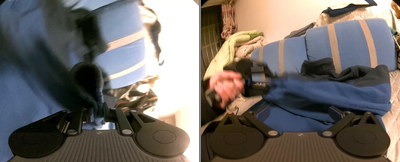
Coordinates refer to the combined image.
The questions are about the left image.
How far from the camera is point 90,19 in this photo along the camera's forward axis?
0.872 ft

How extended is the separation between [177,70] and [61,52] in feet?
4.32

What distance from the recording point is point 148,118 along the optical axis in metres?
0.07

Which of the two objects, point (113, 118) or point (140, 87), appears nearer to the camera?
point (113, 118)

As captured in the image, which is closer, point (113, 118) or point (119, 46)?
point (113, 118)

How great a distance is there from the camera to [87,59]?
369 mm

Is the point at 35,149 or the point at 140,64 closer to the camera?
the point at 35,149

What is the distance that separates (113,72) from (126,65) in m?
0.09

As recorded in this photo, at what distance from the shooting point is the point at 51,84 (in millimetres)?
188

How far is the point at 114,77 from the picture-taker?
0.58 metres

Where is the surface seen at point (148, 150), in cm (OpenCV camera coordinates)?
(2.9, 4.0, 3.8)

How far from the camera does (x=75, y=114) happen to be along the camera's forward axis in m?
0.09

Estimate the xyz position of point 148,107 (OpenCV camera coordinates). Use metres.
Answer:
(0.639, 0.301, 1.056)

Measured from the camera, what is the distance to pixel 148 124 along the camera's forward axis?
0.207 feet

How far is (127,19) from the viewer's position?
0.32 meters

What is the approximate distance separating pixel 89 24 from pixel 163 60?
2.186 feet

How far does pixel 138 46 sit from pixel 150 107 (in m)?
0.94
